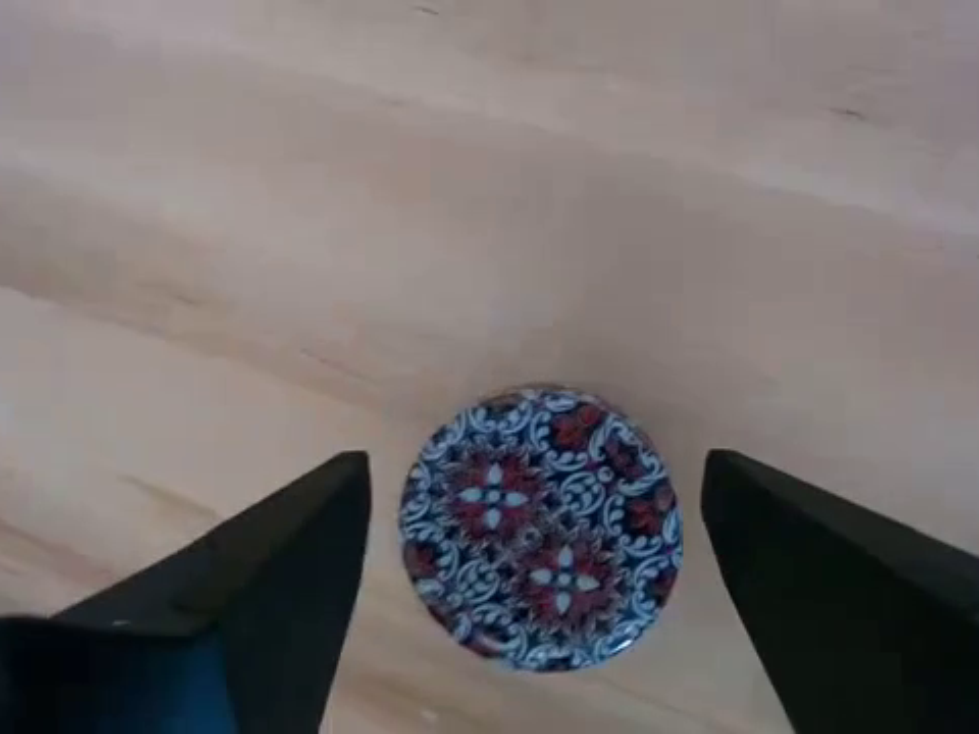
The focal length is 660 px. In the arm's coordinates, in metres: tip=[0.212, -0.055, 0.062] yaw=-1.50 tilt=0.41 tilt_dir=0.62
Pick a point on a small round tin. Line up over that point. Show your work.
Small round tin: at (537, 525)
Spot straight below the gripper: (568, 454)
Error right in the picture ≈ -0.007 m
Error up in the picture ≈ -0.015 m
Picture right, in the arm's axes = (cos(yaw), sin(yaw)) = (cos(-1.50), sin(-1.50)) = (0.071, -0.997)
Picture up, in the arm's axes = (-sin(yaw), cos(yaw)) = (0.997, 0.071)
Move = error right × picture right + error up × picture up = -0.007 × (0.071, -0.997) + (-0.015) × (0.997, 0.071) = (-0.015, 0.006) m
Target = tip + move = (0.212, -0.055) + (-0.015, 0.006) = (0.197, -0.049) m
Length of the move = √((-0.015)² + 0.006²) = 0.016 m
Already lined up (within 0.02 m)? 0.016 < 0.02, so yes
